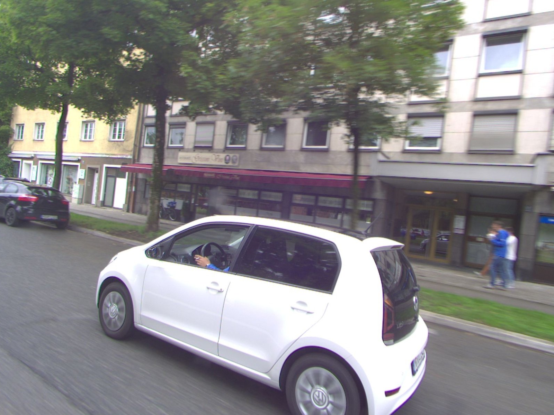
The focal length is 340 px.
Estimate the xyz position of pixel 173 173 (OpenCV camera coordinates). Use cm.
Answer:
(-608, -192, 2044)

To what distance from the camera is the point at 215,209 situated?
1829 cm

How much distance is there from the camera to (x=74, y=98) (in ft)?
48.9

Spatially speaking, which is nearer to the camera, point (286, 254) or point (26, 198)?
point (286, 254)

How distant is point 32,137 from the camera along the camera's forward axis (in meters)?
30.0

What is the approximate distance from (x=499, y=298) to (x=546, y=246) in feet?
15.6

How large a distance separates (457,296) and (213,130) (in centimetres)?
1497

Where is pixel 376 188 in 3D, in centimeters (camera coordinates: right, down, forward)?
(412, -74, 1392)

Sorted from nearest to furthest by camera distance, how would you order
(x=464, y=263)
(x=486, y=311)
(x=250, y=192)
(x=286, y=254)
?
(x=286, y=254) < (x=486, y=311) < (x=464, y=263) < (x=250, y=192)

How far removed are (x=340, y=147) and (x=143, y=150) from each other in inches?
523

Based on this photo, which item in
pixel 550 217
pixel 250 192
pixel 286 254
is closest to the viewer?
pixel 286 254

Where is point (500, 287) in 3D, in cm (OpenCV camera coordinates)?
(610, 211, 900)

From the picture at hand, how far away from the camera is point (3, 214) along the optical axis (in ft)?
38.6

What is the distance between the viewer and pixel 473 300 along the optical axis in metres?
7.17

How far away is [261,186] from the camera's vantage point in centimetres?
1701

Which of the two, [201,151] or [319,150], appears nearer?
[319,150]

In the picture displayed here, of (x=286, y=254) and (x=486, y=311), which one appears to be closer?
(x=286, y=254)

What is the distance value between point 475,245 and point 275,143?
1000 cm

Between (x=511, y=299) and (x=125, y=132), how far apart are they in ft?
74.7

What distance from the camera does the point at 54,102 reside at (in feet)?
49.6

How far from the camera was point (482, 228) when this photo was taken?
13.9 metres

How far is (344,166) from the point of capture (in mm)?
14727

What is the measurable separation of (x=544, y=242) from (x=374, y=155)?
6.55 meters
